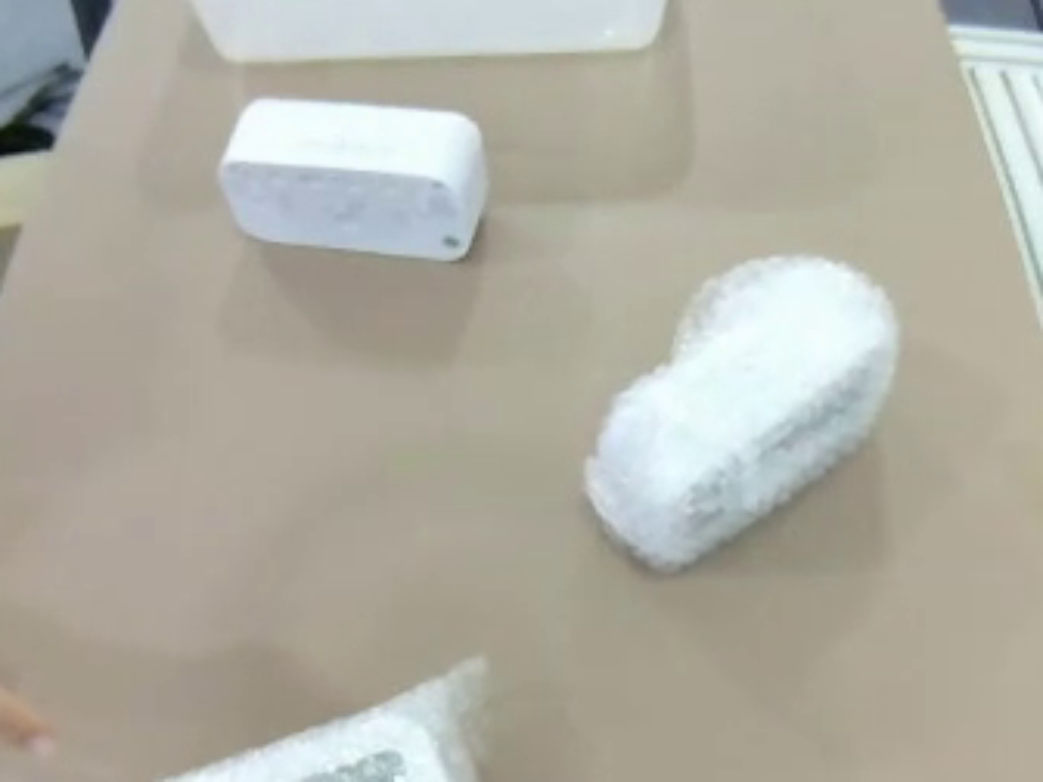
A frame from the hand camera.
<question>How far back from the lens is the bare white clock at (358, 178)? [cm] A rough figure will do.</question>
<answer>55</answer>
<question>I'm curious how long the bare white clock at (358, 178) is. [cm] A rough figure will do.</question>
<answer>14</answer>
